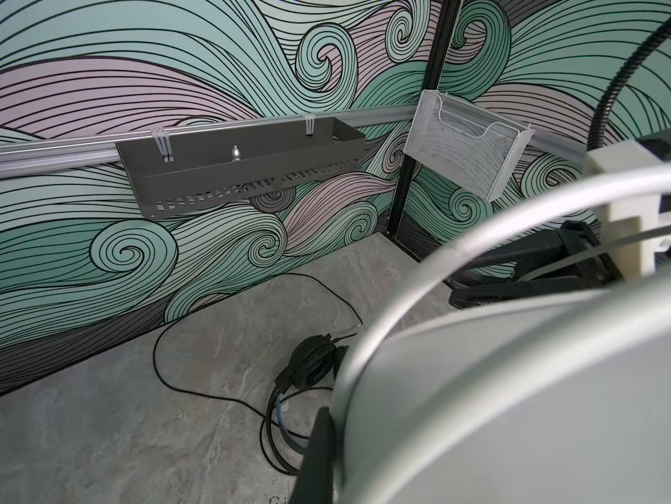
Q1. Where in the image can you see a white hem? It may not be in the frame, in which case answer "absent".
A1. absent

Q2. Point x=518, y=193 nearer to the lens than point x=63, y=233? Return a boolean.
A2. false

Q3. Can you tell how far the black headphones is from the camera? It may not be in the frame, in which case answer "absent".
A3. Roughly 20.7 inches.

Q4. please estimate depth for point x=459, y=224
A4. The camera is 33.2 inches from point x=459, y=224.

